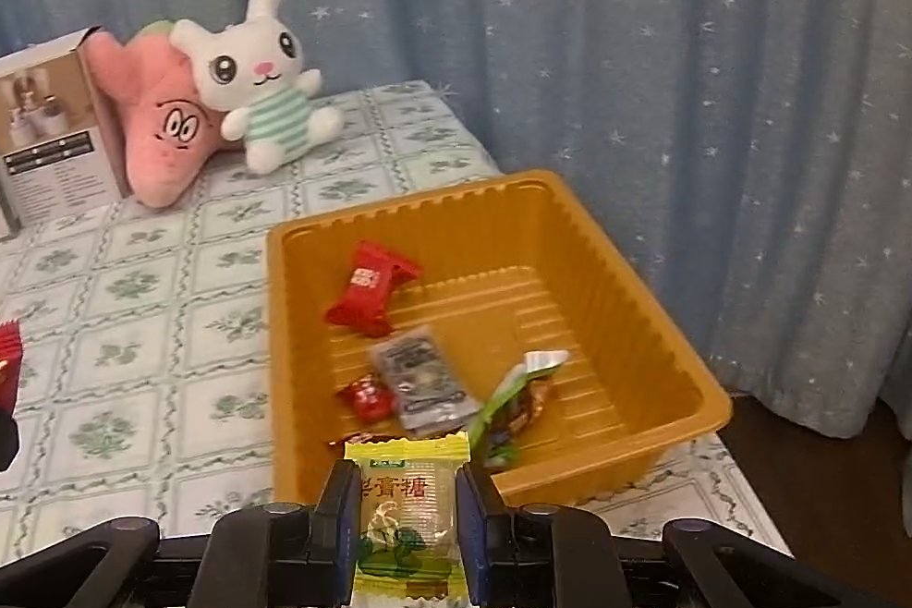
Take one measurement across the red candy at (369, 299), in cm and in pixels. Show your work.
Real span ≈ 6.5 cm
Opposite edges: (355, 332), (392, 251)
Span in the image = √((392 - 355)² + (332 - 251)²) = 89 px
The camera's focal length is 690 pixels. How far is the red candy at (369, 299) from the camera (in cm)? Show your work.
Distance = focal length · real span / span in the image = 690 · 6.5 / 89 = 50.4 cm
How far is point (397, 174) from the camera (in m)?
0.66
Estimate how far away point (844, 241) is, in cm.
99.6
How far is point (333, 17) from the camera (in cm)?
82.5
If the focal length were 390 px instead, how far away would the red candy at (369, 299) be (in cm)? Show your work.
Distance = focal length · real span / span in the image = 390 · 6.5 / 89 = 28.5 cm
